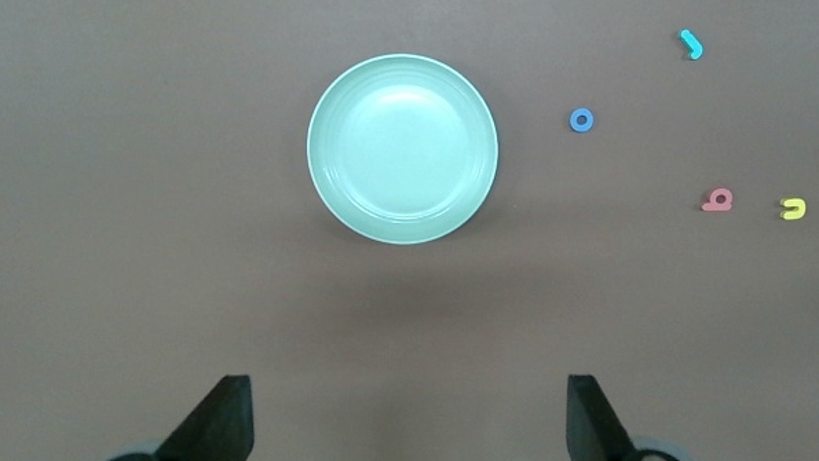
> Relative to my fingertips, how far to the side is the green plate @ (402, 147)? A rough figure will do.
The lateral offset of the green plate @ (402, 147) from the gripper fingertips is 4 centimeters left.
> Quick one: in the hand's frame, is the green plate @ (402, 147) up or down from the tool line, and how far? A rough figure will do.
The up/down offset of the green plate @ (402, 147) from the tool axis, in gripper coordinates, is 7 centimeters up.
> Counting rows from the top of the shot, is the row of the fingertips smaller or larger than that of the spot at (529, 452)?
The row number is smaller for the fingertips.
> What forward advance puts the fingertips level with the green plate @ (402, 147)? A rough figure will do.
For the fingertips to be even with the green plate @ (402, 147), the arm must advance 42 centimeters.
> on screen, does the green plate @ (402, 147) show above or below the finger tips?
In the photo, the green plate @ (402, 147) is above the finger tips.
